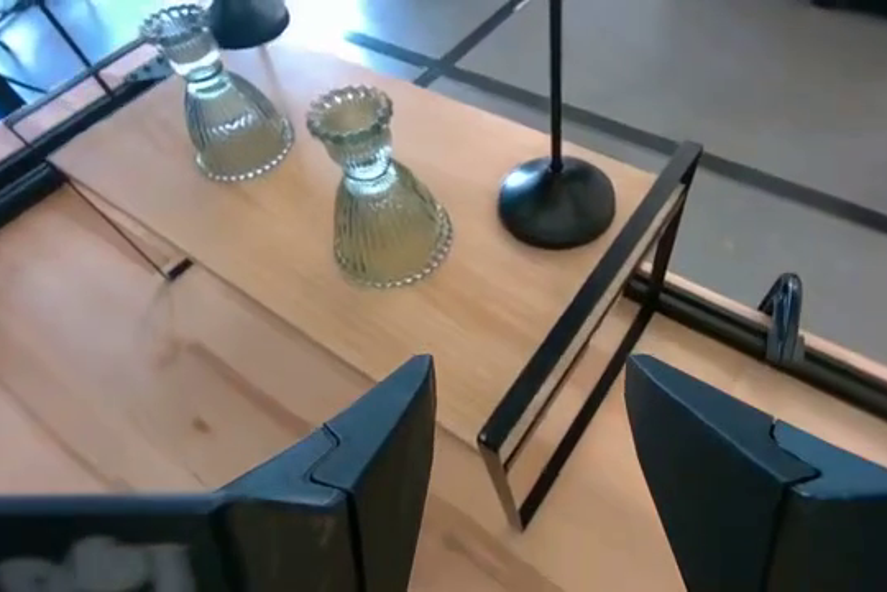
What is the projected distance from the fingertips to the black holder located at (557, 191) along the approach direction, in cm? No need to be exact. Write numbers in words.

twenty centimetres

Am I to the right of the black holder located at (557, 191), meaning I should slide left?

no

